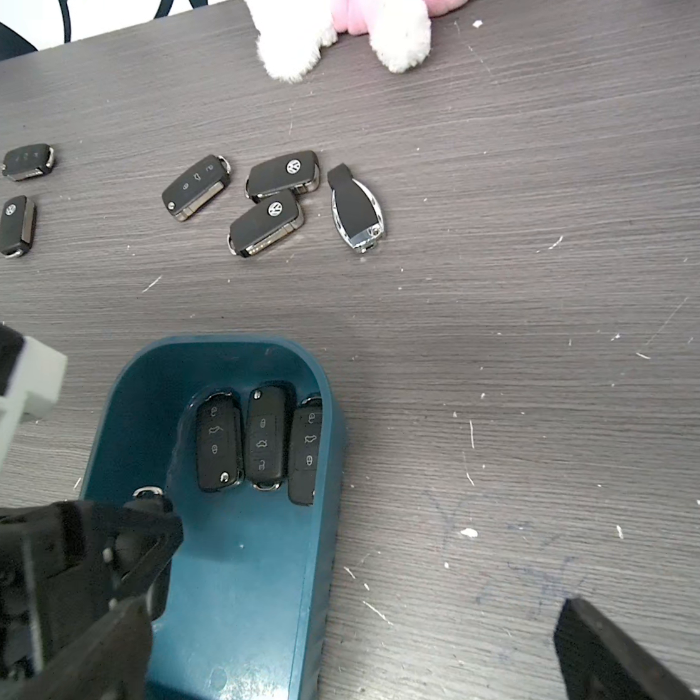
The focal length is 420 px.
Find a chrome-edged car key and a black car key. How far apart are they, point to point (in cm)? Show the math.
Chrome-edged car key: pixel (356, 207), depth ≈ 33.0 cm
Black car key: pixel (202, 181), depth ≈ 38.9 cm
Difference across the image ≈ 15.0 cm
Depth difference = 38.9 - 33.0 = 5.9 cm
Distance = √(difference across the image² + depth difference²) = √(15.0² + 5.9²) = 16.1 cm
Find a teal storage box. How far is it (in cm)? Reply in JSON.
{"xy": [240, 630], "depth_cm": 28.3}
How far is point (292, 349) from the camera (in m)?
0.247
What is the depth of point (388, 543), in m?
0.271
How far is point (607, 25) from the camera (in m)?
0.320
